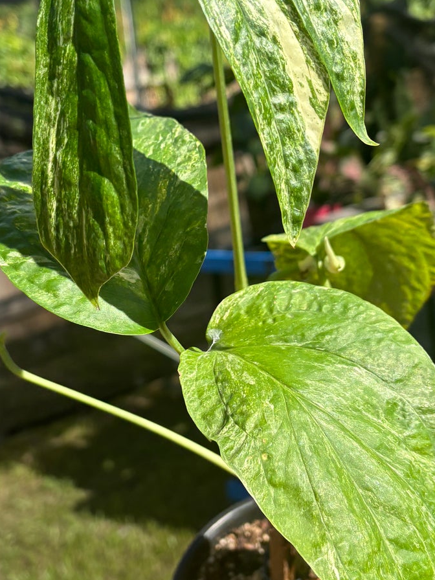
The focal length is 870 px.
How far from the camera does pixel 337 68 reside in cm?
43

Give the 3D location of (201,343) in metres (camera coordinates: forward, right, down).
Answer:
(3.32, -0.06, 0.20)

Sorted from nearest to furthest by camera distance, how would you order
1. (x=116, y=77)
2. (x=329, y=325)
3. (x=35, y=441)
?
1. (x=116, y=77)
2. (x=329, y=325)
3. (x=35, y=441)

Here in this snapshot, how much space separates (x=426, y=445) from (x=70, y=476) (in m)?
2.63

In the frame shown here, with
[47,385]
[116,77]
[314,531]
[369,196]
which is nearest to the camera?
[116,77]

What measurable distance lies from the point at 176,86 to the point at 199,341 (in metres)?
1.05

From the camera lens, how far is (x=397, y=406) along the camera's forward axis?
55cm

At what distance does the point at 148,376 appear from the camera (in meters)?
3.44

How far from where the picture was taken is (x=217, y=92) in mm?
680

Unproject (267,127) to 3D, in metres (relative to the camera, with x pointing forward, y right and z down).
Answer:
(0.40, 0.02, -0.08)

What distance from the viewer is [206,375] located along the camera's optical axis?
1.82 feet

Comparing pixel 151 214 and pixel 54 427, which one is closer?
pixel 151 214

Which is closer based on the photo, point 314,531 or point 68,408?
point 314,531

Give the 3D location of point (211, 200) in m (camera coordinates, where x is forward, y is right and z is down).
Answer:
(3.66, -0.02, -0.38)

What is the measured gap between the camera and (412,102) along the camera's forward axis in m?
2.97

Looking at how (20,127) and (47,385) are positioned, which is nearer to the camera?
(47,385)

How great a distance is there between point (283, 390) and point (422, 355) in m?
0.11

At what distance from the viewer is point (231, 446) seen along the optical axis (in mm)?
500

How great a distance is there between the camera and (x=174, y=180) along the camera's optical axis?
0.70 meters

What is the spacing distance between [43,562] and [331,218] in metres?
1.24

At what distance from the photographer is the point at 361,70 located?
17.6 inches

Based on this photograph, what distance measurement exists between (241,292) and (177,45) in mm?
3069

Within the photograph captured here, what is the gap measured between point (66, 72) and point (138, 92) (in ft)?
10.3
